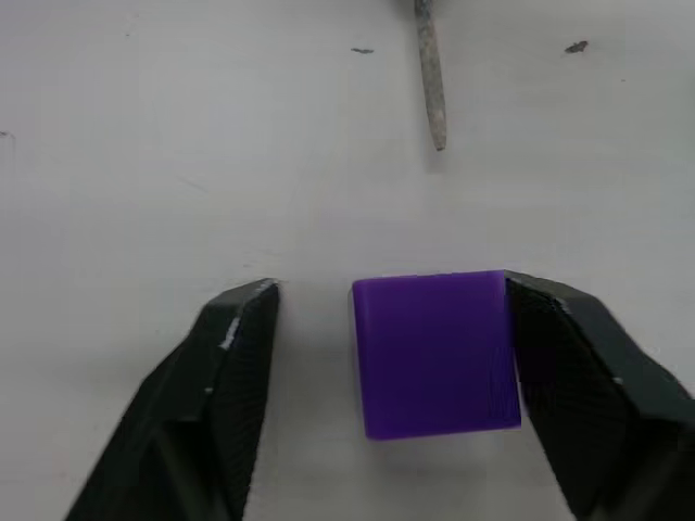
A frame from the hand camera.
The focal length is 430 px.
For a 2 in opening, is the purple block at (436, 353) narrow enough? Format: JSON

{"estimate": true}

